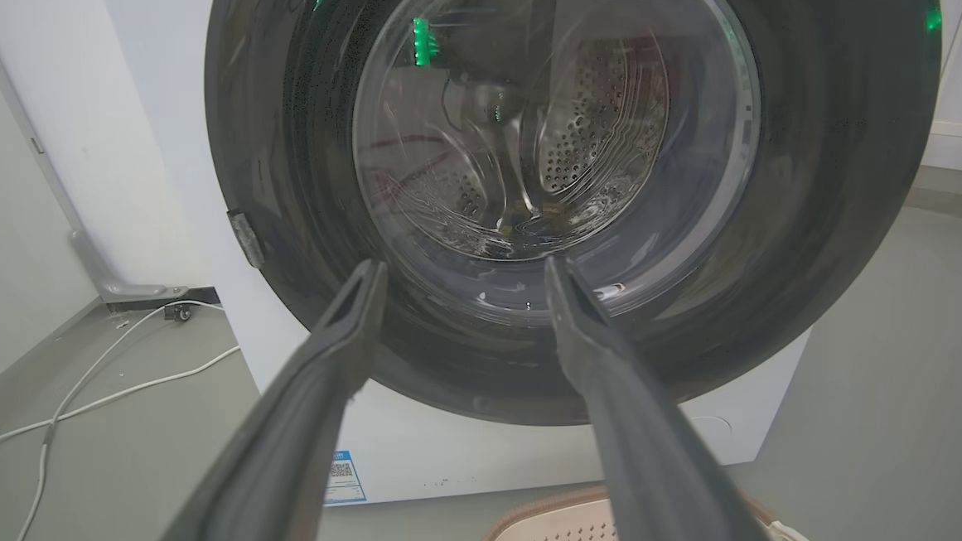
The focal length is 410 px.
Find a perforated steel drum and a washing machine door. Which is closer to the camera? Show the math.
Perforated steel drum: at (593, 115), depth ≈ 37.4 cm
Washing machine door: at (817, 208), depth ≈ 28.7 cm
Compare the depths: 28.7 < 37.4
Answer: washing machine door
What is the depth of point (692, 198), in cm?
36.9
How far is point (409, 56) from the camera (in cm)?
31.1
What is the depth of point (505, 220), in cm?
41.9
